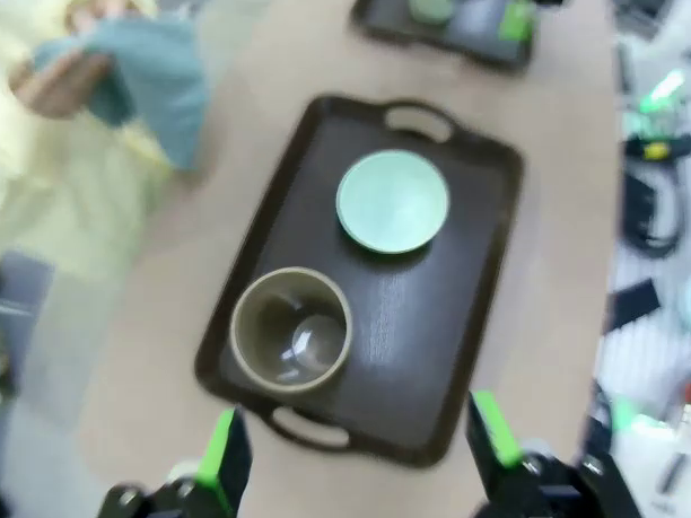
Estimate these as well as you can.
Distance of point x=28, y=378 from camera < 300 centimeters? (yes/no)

Yes.

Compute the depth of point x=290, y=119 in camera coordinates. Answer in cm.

52.7 centimeters.

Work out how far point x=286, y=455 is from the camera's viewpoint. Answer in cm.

41.1 centimeters.

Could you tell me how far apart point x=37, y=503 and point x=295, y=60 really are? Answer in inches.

76.0 inches.

